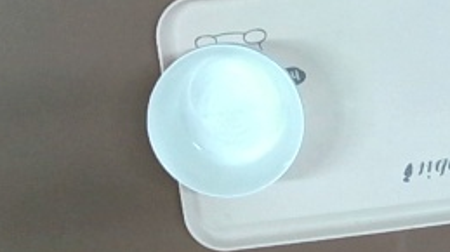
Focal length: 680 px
If the tray near (410, 68) were pushed directly away from the centre of the photo, which way would it move in the image, right or left?
Options: left | right
Answer: right
Moving sideways at a steady speed, the tray near (410, 68) would exit the picture quickest by heading which way, right or left?
Options: left | right
Answer: right
